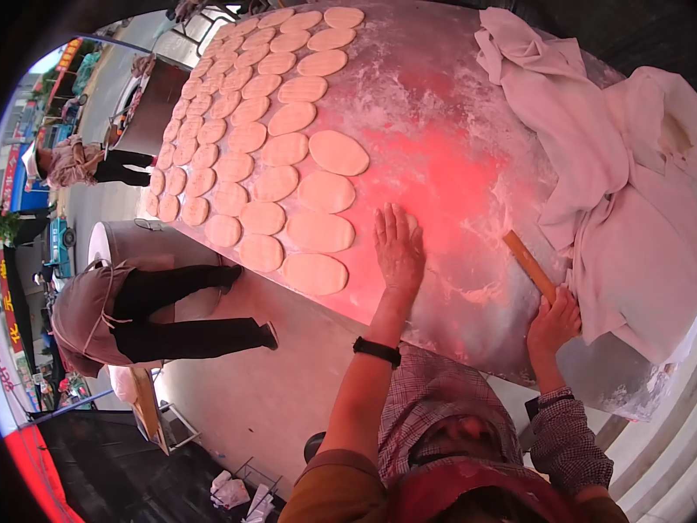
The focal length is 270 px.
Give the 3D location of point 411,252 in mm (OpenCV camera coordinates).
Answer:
(103, -15, 431)

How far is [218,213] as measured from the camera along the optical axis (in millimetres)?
653

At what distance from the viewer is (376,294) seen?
50.0cm

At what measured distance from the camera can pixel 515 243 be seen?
39.0 cm

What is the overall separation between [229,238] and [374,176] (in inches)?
15.45

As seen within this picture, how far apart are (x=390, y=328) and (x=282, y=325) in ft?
4.330

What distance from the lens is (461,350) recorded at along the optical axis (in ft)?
1.463

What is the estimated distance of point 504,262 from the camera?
0.417 m

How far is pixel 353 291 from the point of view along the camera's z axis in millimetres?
519

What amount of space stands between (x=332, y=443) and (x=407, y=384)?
38.9 cm

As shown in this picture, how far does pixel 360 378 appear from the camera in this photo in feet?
1.111

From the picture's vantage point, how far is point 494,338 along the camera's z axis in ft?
1.407

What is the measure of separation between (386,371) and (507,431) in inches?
14.16

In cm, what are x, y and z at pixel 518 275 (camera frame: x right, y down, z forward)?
(30.4, 2.2, 40.9)

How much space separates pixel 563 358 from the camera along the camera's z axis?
37.1 centimetres

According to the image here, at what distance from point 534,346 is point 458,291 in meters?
0.177

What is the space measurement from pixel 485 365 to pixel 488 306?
0.118 meters

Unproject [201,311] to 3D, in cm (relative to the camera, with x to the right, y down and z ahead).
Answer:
(-106.1, 33.2, 167.9)
